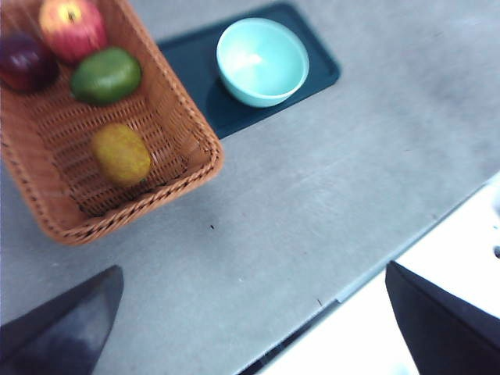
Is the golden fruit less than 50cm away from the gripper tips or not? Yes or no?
yes
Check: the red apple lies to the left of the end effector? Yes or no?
yes
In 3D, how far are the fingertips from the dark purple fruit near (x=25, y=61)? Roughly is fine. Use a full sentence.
Right now, the dark purple fruit near (x=25, y=61) is 40cm from the gripper tips.
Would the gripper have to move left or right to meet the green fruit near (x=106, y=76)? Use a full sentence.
With respect to the fingers, the green fruit near (x=106, y=76) is located on the left.
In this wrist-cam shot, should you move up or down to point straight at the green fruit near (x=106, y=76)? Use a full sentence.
To point right at the green fruit near (x=106, y=76), the image-frame shift for the gripper is up.
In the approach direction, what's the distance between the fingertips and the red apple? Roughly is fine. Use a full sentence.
The forward offset of the red apple from the gripper's fingertips along the approach axis is 33cm.
